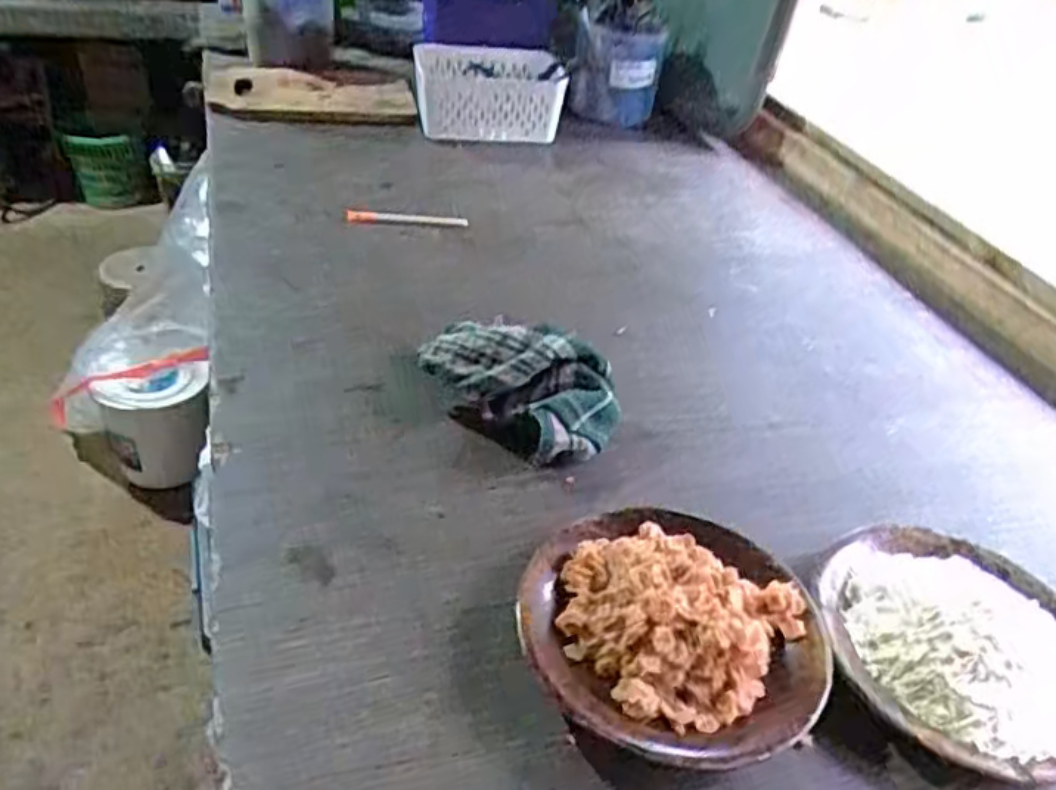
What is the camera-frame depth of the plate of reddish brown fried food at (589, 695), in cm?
51.5
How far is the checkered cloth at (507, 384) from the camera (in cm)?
67.2
